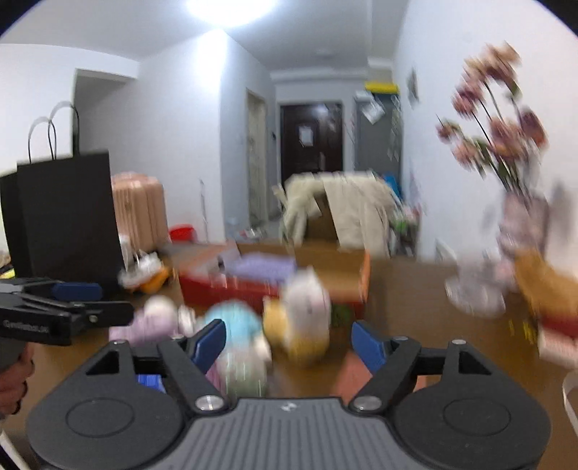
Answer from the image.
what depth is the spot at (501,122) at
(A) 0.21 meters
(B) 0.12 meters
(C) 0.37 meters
C
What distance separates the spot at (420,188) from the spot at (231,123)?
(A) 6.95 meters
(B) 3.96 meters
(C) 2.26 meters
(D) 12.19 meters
C
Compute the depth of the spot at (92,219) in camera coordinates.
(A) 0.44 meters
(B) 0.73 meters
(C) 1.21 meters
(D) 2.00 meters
A
